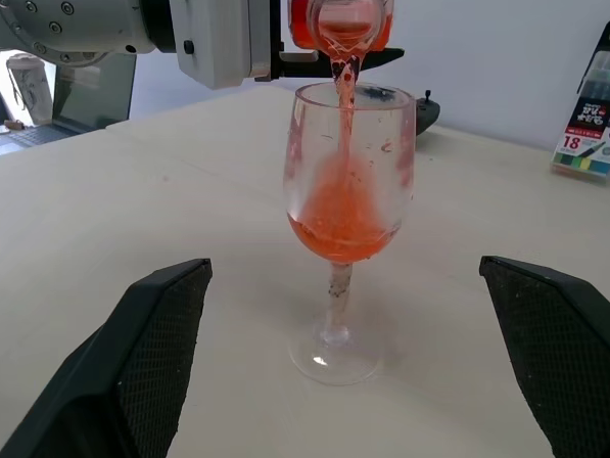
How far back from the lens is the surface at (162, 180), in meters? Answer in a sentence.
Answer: The z-distance from the camera to the surface at (162, 180) is 0.496 m.
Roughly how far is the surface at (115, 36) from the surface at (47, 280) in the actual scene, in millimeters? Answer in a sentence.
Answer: distance from the surface at (115, 36) to the surface at (47, 280) is roughly 224 mm
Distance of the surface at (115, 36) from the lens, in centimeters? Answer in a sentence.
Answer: The range from the camera to the surface at (115, 36) is 20.3 cm.
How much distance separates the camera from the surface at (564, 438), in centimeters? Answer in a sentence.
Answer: The surface at (564, 438) lies at roughly 7.0 cm from the camera.
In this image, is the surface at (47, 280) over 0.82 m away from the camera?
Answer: no
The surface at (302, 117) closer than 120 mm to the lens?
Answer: no
